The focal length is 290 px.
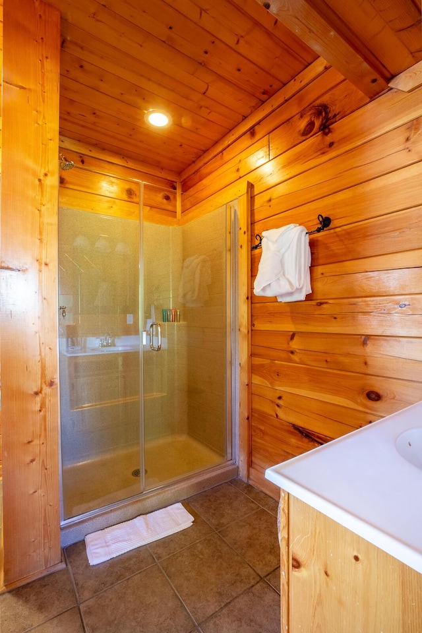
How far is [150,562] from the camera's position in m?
1.41

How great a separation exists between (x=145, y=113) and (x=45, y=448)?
86.5 inches

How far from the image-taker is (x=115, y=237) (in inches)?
87.2

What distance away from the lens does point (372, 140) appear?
1369mm

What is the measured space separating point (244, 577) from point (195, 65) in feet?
8.83

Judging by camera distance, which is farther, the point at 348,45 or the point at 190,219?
the point at 190,219

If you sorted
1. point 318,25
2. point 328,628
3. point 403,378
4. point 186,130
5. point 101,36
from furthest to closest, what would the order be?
point 186,130, point 101,36, point 403,378, point 318,25, point 328,628

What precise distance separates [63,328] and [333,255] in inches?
69.3

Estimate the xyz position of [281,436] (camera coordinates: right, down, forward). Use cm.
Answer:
(44, 76, 184)

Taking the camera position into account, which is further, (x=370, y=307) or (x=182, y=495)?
(x=182, y=495)

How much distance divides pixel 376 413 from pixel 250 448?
3.31 ft

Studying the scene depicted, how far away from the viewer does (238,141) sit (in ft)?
7.23

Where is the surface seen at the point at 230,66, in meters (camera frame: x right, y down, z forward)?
(0.11, -1.46, 1.70)

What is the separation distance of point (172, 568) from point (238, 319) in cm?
148

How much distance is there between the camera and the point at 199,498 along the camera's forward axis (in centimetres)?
190

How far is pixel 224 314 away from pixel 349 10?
170cm

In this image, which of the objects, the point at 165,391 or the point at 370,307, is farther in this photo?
the point at 165,391

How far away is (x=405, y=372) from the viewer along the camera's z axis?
125 centimetres

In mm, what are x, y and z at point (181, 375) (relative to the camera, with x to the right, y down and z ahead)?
(-255, 512, 2523)

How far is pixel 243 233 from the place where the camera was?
2.12 meters

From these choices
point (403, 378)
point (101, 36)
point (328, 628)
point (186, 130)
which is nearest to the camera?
point (328, 628)

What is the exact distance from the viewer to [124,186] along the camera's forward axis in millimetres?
2525

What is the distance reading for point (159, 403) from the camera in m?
2.41
